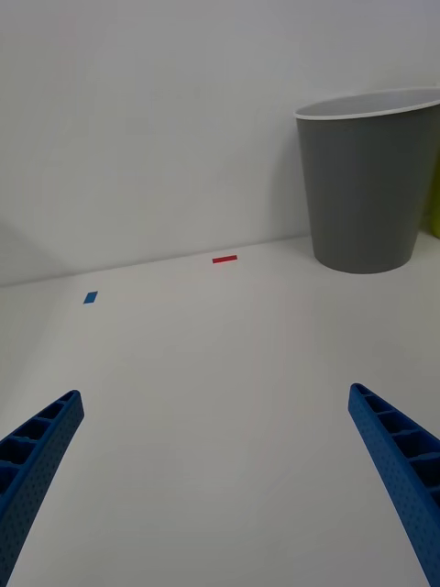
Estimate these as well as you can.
(1) Does this frame include the gray bin? Yes or no?
Solution: Yes
(2) Camera-to-spot at pixel (59, 130) range? (Unit: m) Leave out the unit.
Solution: 0.567
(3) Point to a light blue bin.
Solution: No light blue bin in this image
(4) Which is closest to the camera between the spot at pixel (301, 122) and the spot at pixel (212, 91)?
Solution: spot at pixel (301, 122)
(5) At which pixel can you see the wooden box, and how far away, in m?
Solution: Not visible
